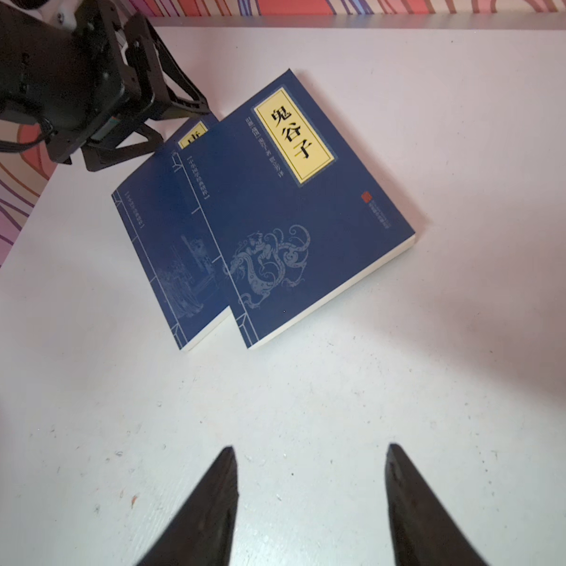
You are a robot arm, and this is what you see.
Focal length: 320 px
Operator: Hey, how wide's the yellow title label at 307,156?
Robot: 0.031 metres.
